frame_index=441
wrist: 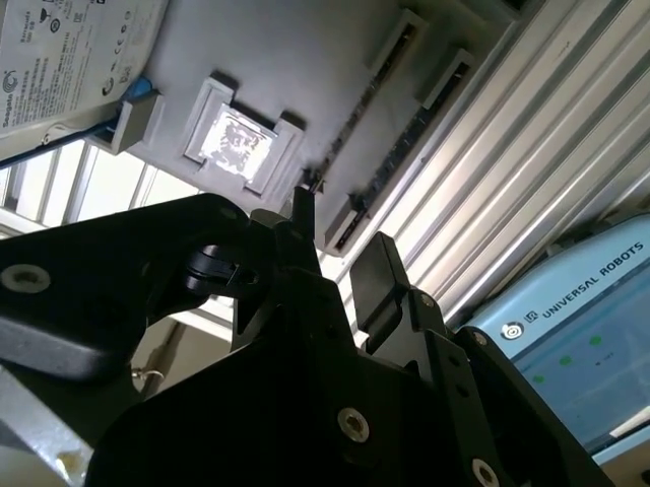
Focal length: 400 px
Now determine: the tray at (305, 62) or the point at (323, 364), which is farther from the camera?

the tray at (305, 62)

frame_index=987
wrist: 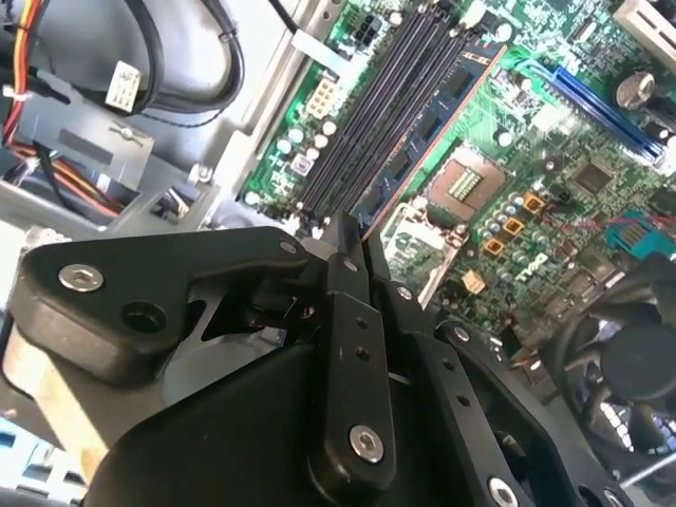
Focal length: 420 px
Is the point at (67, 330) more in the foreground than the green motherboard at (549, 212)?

yes

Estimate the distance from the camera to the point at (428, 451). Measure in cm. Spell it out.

seven centimetres

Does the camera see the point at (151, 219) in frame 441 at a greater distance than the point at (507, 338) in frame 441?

no

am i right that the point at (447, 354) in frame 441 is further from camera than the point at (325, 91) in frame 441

no

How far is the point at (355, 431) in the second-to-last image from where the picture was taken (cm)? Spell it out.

six centimetres

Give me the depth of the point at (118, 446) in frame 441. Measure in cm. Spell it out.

five centimetres

